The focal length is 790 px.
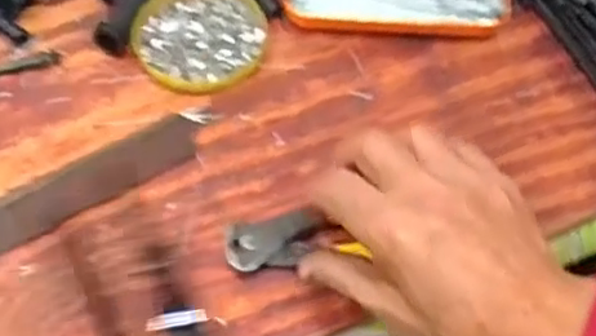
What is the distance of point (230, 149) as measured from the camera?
48.4cm

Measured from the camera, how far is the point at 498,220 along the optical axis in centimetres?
35.0

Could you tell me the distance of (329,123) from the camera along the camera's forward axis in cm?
49.1

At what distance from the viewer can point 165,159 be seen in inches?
19.00

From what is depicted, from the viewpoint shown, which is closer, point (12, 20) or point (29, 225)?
point (29, 225)

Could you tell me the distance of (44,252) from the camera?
45.6cm

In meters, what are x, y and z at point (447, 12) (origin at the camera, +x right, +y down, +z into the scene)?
(0.097, -0.102, 0.515)

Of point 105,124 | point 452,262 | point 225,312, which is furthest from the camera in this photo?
point 105,124

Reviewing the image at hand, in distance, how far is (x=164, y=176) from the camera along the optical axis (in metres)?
0.48

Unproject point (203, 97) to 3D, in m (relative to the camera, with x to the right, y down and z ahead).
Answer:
(-0.060, -0.045, 0.503)

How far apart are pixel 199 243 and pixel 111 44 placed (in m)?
0.15

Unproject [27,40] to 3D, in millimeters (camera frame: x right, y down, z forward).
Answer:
(-182, -86, 534)

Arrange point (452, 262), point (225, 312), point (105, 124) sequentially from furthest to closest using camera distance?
point (105, 124) > point (225, 312) > point (452, 262)

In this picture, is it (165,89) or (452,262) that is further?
(165,89)

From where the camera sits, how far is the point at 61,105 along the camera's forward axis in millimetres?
506

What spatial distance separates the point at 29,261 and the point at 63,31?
0.17 meters

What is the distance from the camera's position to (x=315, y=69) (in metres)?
0.51

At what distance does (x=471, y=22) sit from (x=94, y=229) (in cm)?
27.2

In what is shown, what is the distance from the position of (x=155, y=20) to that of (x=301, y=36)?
0.10 m

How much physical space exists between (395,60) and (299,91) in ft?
0.22

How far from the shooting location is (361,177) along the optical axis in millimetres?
387

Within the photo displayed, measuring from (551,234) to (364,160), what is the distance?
15.5cm
